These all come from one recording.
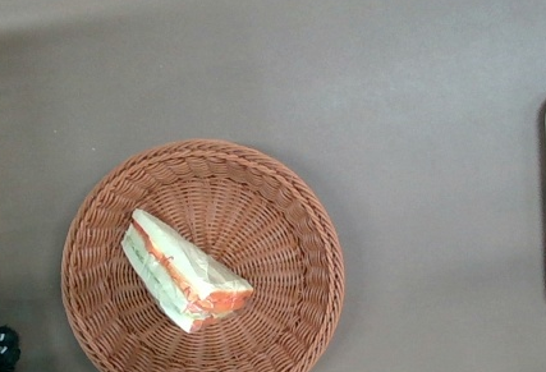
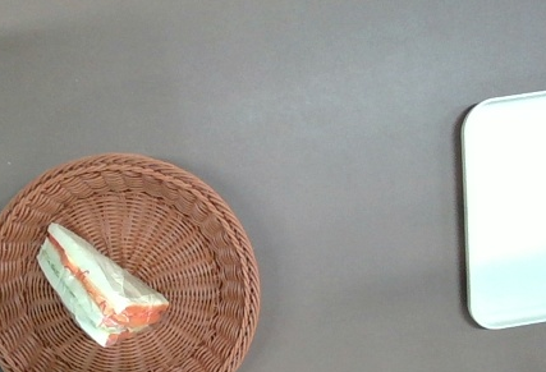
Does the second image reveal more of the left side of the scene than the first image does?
No
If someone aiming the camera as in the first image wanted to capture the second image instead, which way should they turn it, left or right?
Right
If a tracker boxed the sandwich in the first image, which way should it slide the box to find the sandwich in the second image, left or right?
Left
